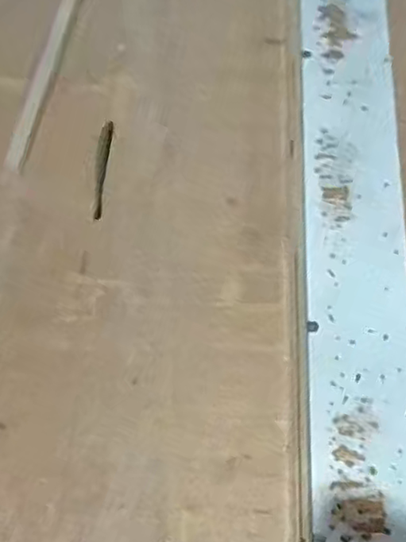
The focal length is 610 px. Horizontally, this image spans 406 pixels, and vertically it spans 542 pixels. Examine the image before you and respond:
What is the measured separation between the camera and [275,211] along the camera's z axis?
2.580 ft

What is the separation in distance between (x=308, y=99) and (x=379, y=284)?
27.8 centimetres

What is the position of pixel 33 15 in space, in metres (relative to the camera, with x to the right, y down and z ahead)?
(-0.243, -0.355, 1.006)

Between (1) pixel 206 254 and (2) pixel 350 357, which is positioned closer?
(2) pixel 350 357

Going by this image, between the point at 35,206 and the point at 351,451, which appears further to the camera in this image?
the point at 35,206

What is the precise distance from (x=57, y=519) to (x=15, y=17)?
2.411 feet

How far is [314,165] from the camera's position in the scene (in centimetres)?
81.0

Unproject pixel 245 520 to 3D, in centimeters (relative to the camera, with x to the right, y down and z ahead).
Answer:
(4.5, 26.2, 60.5)

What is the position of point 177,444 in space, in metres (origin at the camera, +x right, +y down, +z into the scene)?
(-0.028, 0.194, 0.659)

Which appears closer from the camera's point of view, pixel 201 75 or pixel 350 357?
pixel 350 357

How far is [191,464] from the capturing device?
2.115 ft

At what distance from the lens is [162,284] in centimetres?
78.6

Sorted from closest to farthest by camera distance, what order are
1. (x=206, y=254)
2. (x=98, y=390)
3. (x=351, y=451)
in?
(x=351, y=451) < (x=98, y=390) < (x=206, y=254)

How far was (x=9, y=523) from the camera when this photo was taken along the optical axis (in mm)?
631

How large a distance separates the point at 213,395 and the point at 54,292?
0.770ft

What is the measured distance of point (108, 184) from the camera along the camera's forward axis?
0.855 m

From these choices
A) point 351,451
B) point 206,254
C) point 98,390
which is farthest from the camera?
point 206,254

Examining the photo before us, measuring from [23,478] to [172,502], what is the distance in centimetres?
17.1

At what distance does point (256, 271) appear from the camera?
0.784m

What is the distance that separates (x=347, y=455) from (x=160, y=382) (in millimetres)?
231

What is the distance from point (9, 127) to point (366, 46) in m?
0.501

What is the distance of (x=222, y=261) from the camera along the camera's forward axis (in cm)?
80.0

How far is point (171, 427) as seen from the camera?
67.3cm
